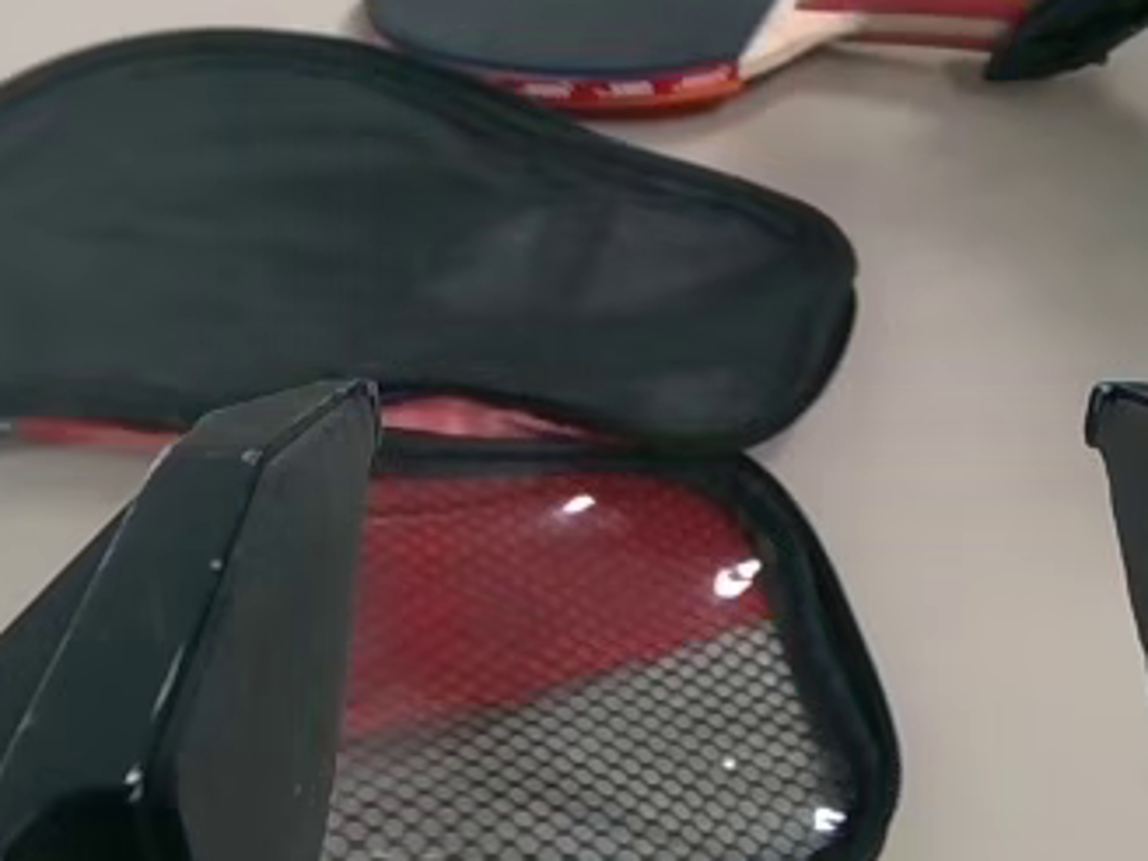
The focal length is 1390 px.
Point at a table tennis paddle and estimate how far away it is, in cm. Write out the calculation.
Pixel: (575, 5)
Edge pixels: (365, 7), (1027, 7)
Size in pixels = 1027 - 365 = 662 px
True size ≈ 21.3 cm
Distance = focal length * true size / size in pixels = 1390 * 21.3 / 662 = 44.7 cm
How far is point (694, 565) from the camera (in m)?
0.275
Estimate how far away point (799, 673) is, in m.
0.254
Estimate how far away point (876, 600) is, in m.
0.272
